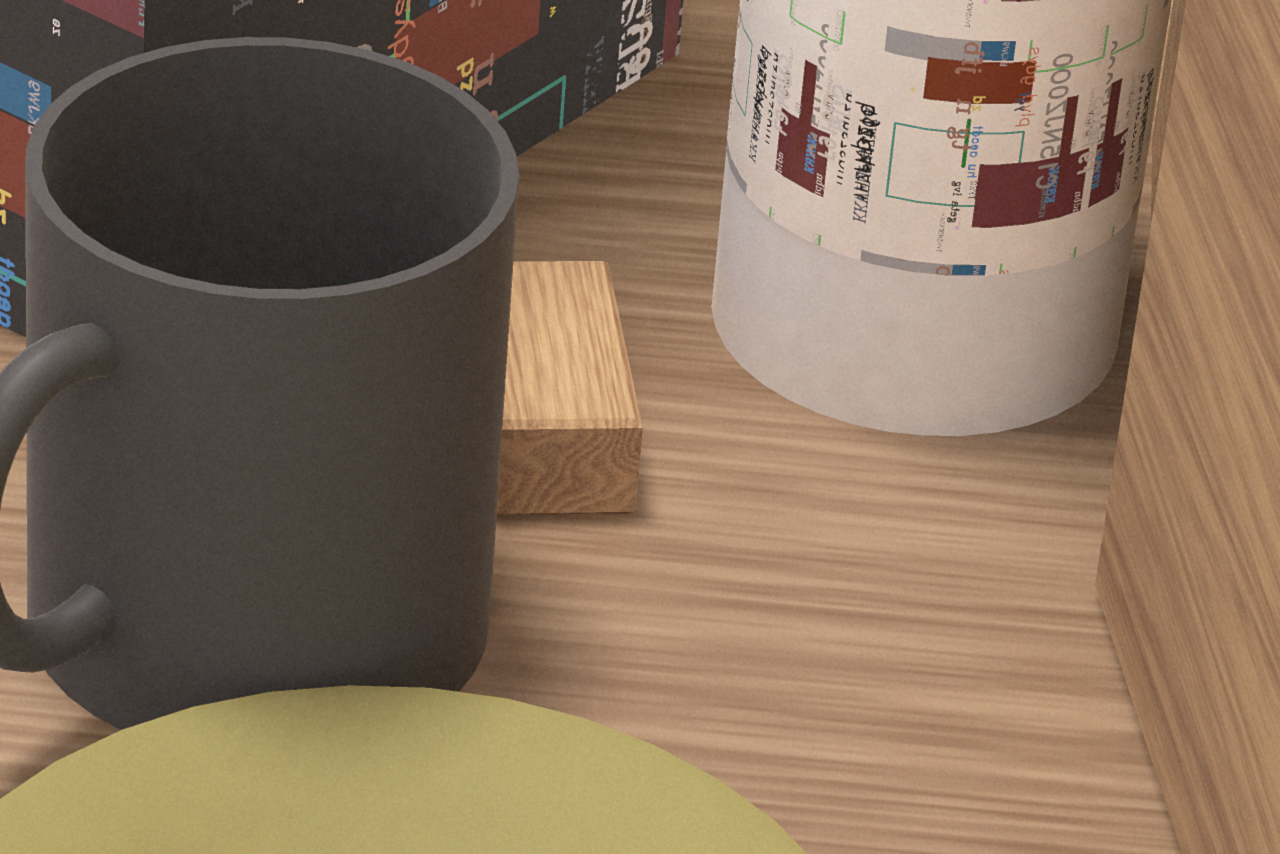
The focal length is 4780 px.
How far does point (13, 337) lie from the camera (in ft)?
3.286

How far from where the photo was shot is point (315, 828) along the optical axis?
2.835 ft

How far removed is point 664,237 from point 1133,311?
0.341 feet

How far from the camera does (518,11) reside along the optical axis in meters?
1.049

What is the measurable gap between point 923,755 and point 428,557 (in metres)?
0.104

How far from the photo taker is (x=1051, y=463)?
3.250 ft

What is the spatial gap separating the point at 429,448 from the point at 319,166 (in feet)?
0.256

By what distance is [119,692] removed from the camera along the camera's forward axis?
0.893 metres

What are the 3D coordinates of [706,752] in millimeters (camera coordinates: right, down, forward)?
(13, 62, 904)

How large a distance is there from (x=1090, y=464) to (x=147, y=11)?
0.217 m

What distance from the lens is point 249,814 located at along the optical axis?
0.863 meters

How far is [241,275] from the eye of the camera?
0.934 meters

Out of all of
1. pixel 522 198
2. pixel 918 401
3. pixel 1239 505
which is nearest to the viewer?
pixel 1239 505

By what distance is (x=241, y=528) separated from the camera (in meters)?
0.863

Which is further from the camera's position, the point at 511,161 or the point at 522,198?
the point at 522,198

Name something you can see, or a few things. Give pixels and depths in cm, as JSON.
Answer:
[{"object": "mug", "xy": [252, 412], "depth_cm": 84.8}]

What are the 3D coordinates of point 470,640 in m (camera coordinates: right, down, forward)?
(-0.032, 0.041, 0.912)

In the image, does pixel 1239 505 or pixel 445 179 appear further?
pixel 445 179
